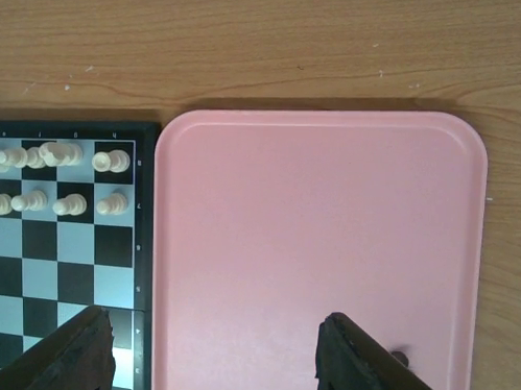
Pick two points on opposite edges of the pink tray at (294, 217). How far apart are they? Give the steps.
Actual size ≈ 22.3 cm
Edges: (154, 274), (477, 276)
Size in pixels = sqrt((477 - 154)^2 + (276 - 274)^2) = 323 px
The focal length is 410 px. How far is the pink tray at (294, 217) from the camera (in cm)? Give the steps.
Depth = focal length * actual size / size in pixels = 410 * 22.3 / 323 = 28.3 cm
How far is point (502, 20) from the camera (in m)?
0.258
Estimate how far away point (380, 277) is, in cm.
28.4
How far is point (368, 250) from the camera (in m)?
0.284
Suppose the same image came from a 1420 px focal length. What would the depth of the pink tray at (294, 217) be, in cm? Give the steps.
Depth = focal length * actual size / size in pixels = 1420 * 22.3 / 323 = 98.0 cm
